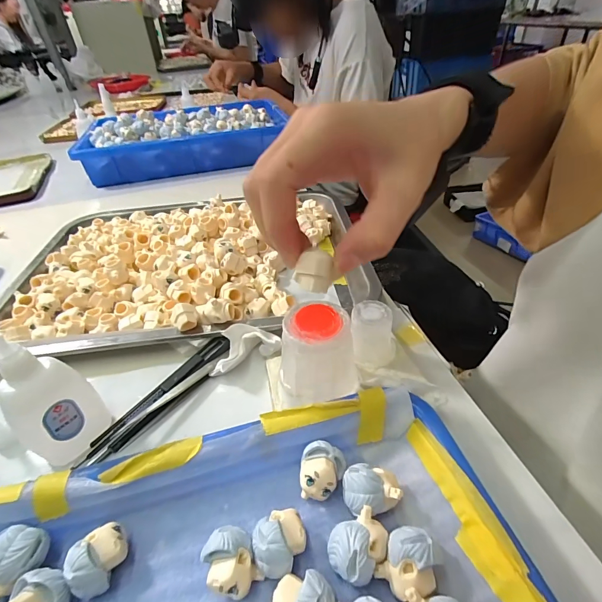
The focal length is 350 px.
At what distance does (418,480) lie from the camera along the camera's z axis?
187 millimetres

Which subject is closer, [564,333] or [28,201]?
[564,333]

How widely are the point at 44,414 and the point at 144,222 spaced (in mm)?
294

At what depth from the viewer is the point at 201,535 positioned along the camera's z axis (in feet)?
0.595

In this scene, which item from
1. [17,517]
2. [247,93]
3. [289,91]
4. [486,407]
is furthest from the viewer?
[289,91]

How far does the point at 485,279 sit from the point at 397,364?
1.511m

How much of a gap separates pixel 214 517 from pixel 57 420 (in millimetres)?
109

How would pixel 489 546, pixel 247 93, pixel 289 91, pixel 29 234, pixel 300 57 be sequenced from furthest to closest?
pixel 289 91
pixel 300 57
pixel 247 93
pixel 29 234
pixel 489 546

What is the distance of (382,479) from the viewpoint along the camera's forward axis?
17.9 centimetres

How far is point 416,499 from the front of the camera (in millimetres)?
182

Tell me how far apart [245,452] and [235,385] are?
0.234ft

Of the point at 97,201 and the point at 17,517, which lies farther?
the point at 97,201

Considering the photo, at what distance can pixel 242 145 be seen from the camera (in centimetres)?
60.7

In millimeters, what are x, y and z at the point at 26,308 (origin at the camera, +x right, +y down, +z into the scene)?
(-247, 7, 318)

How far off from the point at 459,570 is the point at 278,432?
0.339 ft

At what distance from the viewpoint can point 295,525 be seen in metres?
0.168

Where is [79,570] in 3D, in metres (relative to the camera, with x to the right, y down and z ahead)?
(-0.097, 0.118, 0.154)

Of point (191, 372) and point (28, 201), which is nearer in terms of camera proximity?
point (191, 372)

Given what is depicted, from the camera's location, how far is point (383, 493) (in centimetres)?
17.4

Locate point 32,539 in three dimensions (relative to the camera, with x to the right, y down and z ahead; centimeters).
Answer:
(-12.8, 11.4, 16.8)

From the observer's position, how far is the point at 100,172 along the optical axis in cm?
57.6

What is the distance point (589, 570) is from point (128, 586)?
21.7 cm

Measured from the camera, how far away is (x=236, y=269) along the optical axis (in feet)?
1.076
